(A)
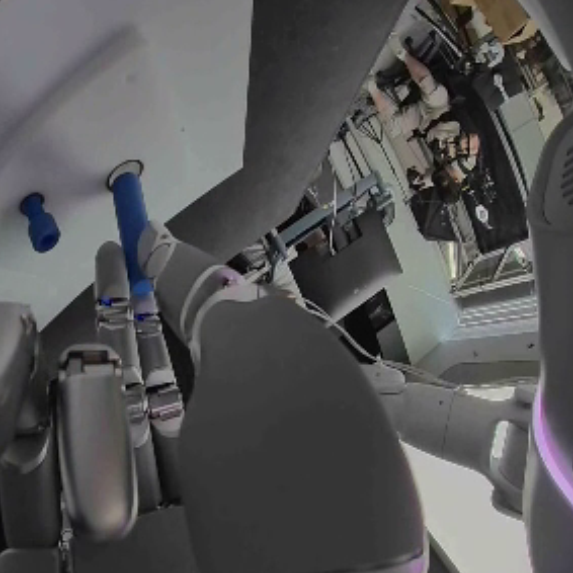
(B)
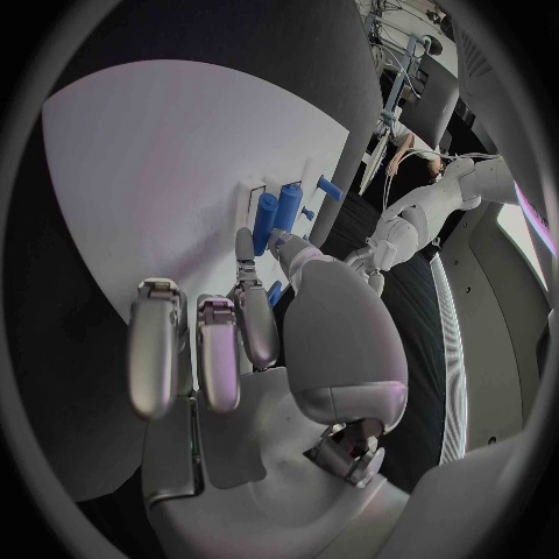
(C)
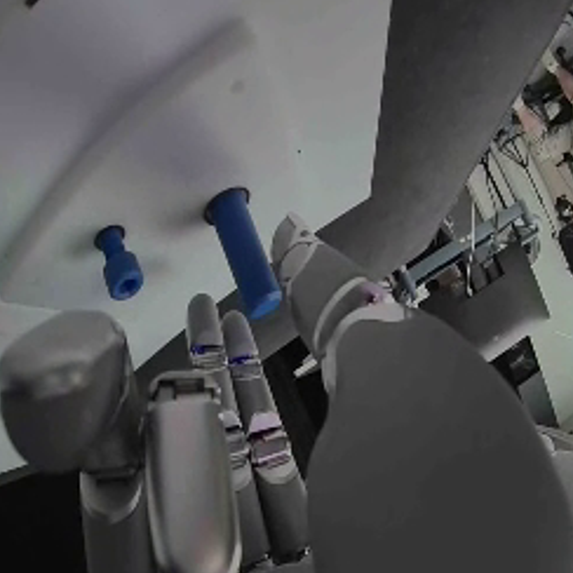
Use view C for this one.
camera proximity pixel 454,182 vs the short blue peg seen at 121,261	the short blue peg seen at 121,261
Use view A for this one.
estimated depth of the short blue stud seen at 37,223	0.079 m
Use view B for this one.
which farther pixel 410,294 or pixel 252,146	pixel 410,294
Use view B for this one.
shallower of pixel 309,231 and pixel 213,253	pixel 213,253
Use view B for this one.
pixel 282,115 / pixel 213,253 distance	0.118 m
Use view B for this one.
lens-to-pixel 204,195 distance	0.096 m
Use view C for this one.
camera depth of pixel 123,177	0.097 m
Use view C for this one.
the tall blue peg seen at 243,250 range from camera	0.126 m
